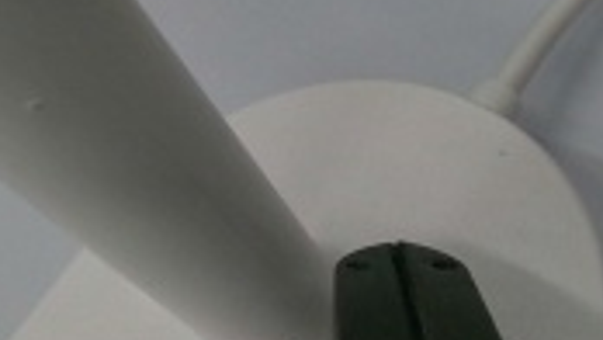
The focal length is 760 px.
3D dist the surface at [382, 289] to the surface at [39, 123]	1.6 inches.
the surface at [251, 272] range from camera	3.7 inches.
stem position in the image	[15, 57]
